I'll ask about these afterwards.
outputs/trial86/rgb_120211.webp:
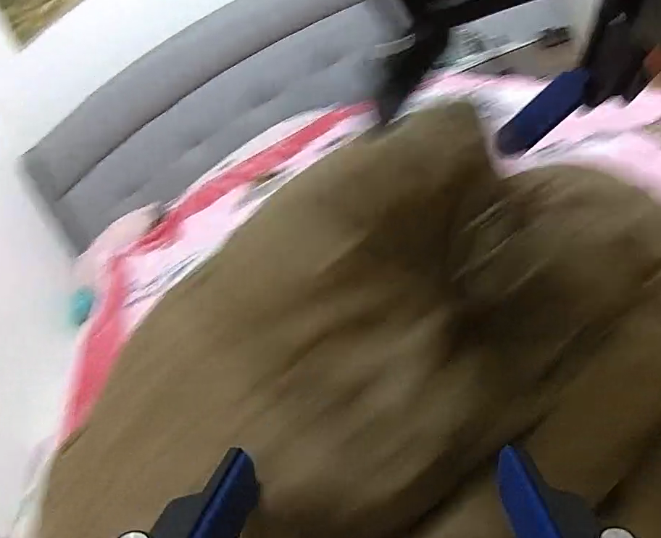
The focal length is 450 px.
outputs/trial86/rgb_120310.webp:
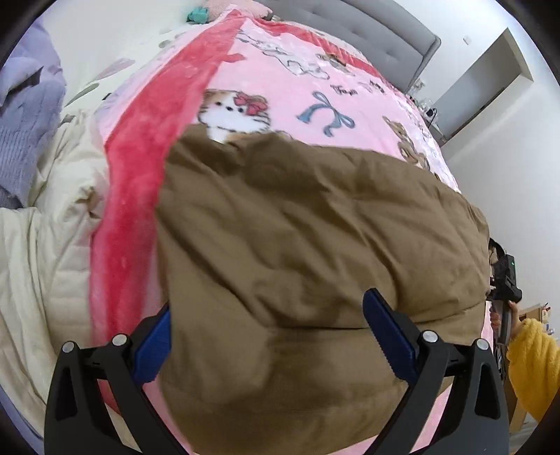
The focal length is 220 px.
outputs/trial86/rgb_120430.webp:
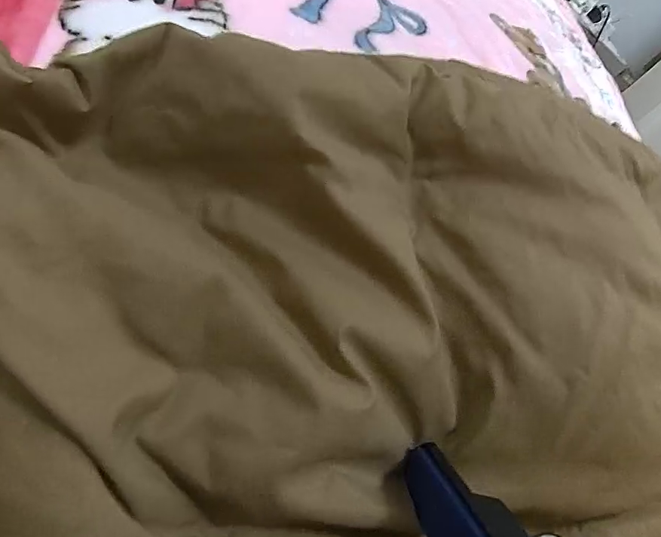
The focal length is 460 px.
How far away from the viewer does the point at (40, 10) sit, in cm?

23.6 cm.

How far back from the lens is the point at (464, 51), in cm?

48.5 cm.

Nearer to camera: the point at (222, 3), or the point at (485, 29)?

The point at (222, 3).

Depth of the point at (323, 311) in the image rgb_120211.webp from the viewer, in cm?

14.7 cm.

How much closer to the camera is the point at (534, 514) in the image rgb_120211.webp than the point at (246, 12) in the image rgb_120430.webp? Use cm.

25.3 cm.

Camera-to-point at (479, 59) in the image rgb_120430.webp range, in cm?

49.4 cm.

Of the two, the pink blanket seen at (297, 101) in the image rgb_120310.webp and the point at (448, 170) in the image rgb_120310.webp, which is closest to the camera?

The pink blanket seen at (297, 101) in the image rgb_120310.webp.

